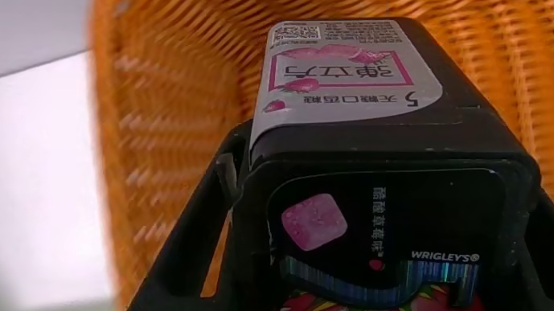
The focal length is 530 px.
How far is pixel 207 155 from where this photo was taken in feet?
0.950

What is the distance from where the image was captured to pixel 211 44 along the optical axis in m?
0.297

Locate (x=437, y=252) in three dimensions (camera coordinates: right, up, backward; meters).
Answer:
(0.029, -0.017, -0.092)

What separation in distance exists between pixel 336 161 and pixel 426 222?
0.78 inches

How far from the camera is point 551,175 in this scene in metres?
0.248

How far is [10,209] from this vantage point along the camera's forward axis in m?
0.382

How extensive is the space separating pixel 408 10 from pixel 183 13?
0.117 metres

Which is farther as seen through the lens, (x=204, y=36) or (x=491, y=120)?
(x=204, y=36)

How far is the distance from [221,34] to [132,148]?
8.9cm

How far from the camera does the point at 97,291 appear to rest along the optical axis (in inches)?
13.59

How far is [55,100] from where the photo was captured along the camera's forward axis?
0.389 metres

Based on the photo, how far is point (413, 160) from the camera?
0.085 m

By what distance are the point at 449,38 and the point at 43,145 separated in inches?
11.24

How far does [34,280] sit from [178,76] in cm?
18.7

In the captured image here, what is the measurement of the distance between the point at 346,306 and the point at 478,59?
206mm

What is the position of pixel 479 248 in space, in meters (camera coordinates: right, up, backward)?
(0.036, -0.017, -0.091)

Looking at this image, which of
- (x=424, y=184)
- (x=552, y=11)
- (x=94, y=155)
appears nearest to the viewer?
(x=424, y=184)

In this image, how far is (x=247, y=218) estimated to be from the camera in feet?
0.301

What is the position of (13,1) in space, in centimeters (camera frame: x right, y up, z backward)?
(-14.4, 8.4, -29.7)

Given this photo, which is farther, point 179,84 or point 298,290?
point 179,84

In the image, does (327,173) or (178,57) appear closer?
(327,173)

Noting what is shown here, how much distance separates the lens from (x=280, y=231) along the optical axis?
92mm

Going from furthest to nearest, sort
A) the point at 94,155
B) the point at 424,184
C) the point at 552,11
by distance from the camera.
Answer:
the point at 94,155 > the point at 552,11 > the point at 424,184
